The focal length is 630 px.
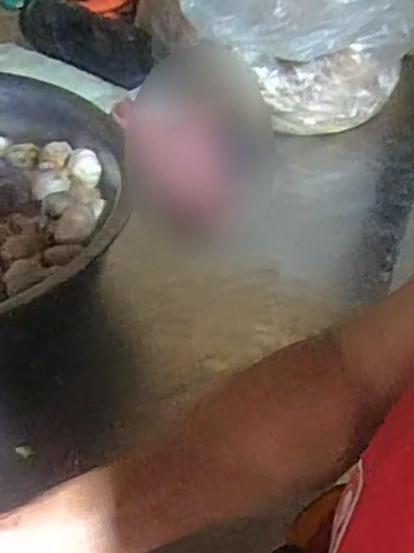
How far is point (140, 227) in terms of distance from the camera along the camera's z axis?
0.908 m

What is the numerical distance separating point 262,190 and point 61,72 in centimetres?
44.5

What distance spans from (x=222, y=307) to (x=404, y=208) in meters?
0.347

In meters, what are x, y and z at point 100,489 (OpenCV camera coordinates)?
(-0.068, 0.134, 0.387)

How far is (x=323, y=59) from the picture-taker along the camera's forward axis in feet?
3.217

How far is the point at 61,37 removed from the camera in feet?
3.841

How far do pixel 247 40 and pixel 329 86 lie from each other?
0.169 metres

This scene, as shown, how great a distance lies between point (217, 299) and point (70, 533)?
0.447 m

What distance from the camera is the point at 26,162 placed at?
828 mm

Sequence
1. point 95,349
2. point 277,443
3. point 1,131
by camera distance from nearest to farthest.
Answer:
1. point 277,443
2. point 95,349
3. point 1,131

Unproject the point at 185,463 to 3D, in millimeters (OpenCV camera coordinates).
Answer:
(-14, 122, 401)

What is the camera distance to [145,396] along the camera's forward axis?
2.287 feet

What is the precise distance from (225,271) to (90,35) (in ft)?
1.789

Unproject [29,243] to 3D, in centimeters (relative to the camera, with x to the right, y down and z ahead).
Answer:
(-18.4, -3.3, 66.7)

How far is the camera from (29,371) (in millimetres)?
674

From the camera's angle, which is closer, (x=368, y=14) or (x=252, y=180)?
(x=368, y=14)

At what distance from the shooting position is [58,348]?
681mm

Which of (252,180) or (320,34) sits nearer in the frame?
(320,34)

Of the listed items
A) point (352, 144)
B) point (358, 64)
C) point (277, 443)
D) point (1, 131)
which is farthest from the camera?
point (352, 144)

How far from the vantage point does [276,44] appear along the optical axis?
0.925 meters

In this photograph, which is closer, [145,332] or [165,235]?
[145,332]

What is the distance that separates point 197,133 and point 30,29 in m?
0.381

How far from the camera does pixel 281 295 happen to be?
2.661 ft
